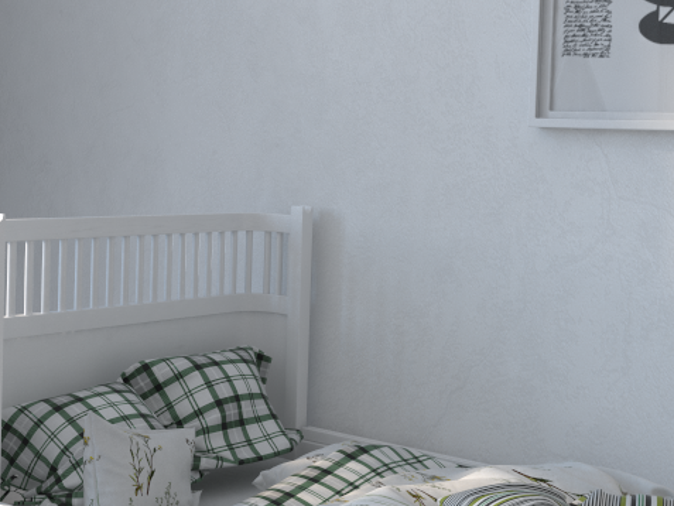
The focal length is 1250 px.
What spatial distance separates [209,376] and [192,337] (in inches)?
6.8

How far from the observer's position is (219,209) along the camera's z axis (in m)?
2.40

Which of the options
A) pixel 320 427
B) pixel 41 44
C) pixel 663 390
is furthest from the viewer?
pixel 41 44

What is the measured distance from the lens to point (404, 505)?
151cm

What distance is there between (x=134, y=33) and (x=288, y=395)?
82 cm

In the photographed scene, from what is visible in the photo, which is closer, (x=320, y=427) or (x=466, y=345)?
(x=466, y=345)

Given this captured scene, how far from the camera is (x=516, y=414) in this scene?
1.99m

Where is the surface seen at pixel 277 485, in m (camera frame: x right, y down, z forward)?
(-0.08, 0.32, 1.77)

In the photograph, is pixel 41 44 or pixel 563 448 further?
pixel 41 44

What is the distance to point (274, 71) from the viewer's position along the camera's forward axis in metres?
2.30

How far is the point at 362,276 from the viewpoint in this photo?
219 centimetres

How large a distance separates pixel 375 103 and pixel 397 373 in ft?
1.52

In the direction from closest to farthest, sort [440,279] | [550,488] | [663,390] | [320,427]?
[550,488] < [663,390] < [440,279] < [320,427]

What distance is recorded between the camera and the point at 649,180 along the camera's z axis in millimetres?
1825

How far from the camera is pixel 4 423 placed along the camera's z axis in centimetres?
186

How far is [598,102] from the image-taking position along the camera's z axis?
6.06ft

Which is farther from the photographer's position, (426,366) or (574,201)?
(426,366)

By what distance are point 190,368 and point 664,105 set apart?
2.79 feet

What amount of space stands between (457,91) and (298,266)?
0.43m

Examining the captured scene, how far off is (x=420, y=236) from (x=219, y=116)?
0.52 meters

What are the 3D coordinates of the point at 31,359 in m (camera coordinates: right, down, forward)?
(-0.46, 0.16, 1.94)

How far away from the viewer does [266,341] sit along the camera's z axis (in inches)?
89.8

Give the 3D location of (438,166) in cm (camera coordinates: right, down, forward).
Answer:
(17, -14, 207)
